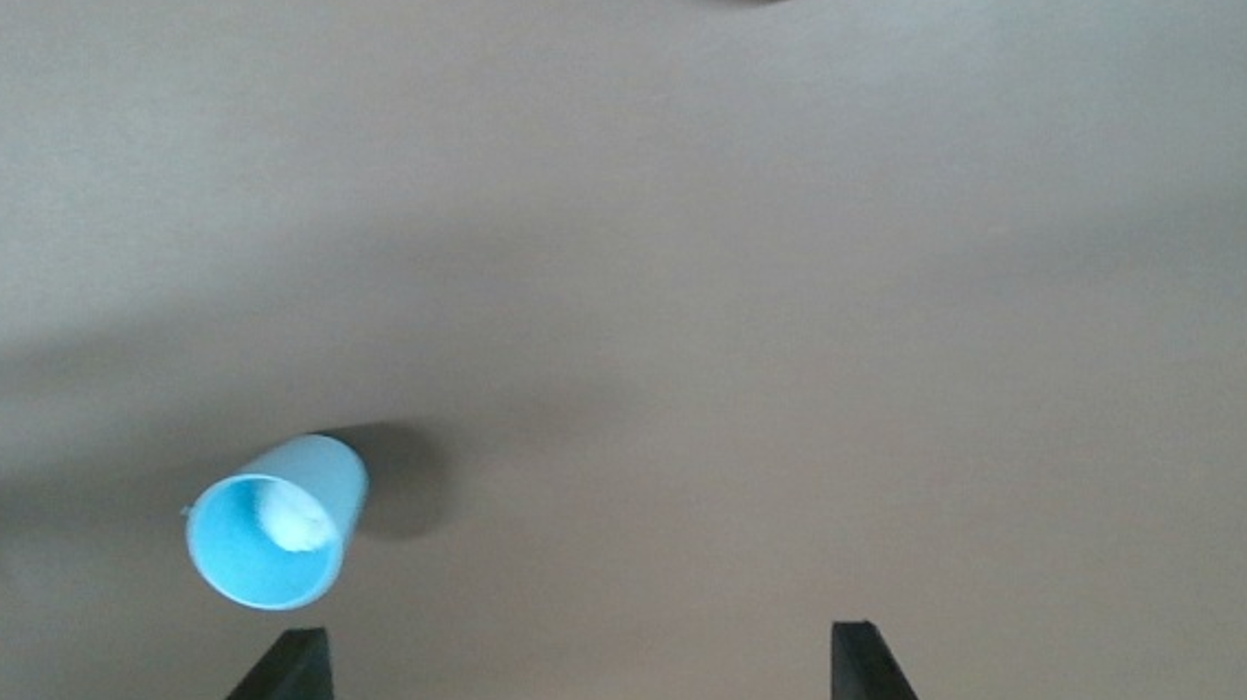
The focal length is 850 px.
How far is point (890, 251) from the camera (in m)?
0.481
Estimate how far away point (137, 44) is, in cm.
45.1
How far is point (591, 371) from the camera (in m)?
0.500
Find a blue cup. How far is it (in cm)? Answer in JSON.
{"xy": [273, 525], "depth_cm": 47.4}
